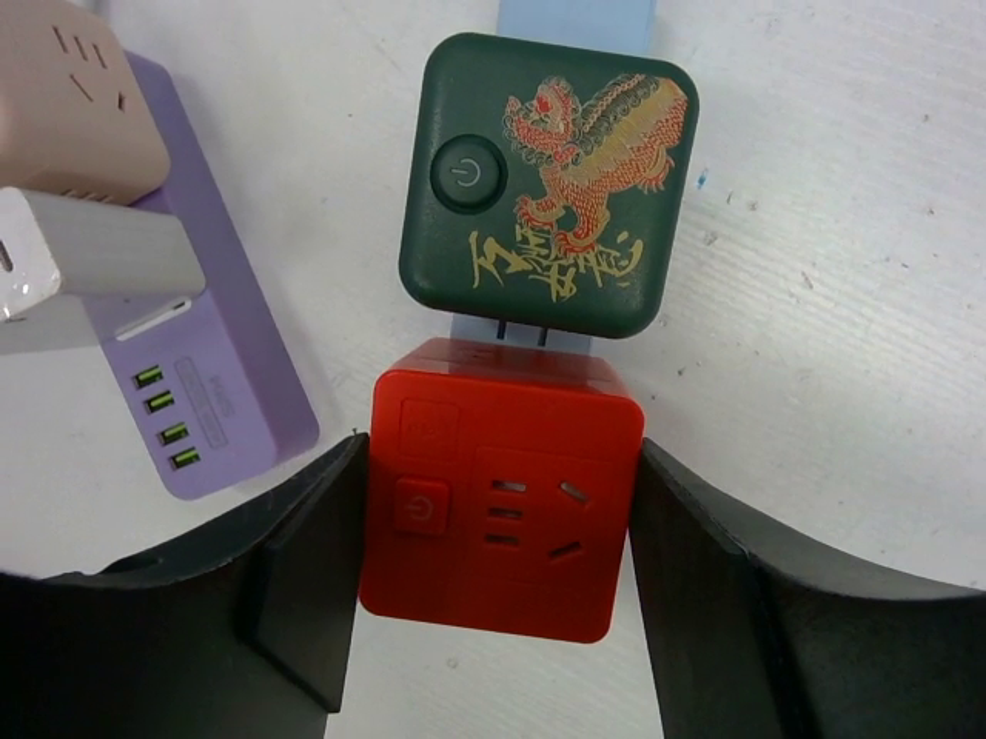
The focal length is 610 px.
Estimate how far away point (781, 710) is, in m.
0.07
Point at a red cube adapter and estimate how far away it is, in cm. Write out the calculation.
Position in the image: (504, 447)
Opposite edges: (369, 471), (629, 505)
Span in pixels = √((629 - 369)² + (505 - 471)²) = 262 px
Real span ≈ 5.7 cm
Depth = focal length × real span / span in pixels = 610 × 5.7 / 262 = 13.3 cm
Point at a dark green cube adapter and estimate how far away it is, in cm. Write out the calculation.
Position in the image: (552, 150)
Opposite edges: (527, 324), (568, 48)
Span in pixels = √((568 - 527)² + (324 - 48)²) = 279 px
Real span ≈ 5.5 cm
Depth = focal length × real span / span in pixels = 610 × 5.5 / 279 = 12.0 cm
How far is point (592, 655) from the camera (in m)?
0.23
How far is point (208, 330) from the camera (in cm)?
19.9
